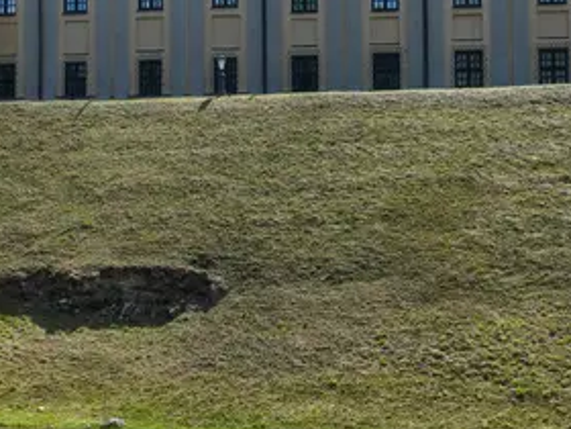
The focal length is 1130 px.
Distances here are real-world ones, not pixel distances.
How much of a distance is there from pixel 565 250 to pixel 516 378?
478 centimetres

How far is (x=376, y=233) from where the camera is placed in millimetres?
25679

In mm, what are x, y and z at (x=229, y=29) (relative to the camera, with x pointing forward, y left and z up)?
(43239, 2166, 7132)

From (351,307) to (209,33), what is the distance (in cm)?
2241

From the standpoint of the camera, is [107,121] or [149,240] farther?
[107,121]

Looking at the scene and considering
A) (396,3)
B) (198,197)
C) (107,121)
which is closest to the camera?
(198,197)

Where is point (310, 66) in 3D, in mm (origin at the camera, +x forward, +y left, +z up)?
(42725, -966, 5621)

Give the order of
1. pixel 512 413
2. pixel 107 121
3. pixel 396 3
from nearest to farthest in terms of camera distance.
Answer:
1. pixel 512 413
2. pixel 107 121
3. pixel 396 3

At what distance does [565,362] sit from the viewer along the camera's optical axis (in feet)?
67.8

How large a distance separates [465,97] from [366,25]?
400 inches

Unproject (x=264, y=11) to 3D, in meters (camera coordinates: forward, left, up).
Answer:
(42.92, 0.82, 7.78)

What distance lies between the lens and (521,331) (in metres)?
21.6

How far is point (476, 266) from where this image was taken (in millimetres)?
23947

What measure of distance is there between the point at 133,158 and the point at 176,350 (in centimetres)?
975

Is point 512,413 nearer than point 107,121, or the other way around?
point 512,413

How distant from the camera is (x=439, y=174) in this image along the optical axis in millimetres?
28335

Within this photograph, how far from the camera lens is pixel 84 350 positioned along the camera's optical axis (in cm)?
2280

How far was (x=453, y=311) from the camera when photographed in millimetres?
22486

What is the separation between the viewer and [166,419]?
1989 centimetres

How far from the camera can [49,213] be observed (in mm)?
28162

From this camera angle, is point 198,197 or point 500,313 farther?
point 198,197

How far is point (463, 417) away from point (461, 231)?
266 inches

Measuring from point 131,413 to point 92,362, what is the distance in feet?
7.96
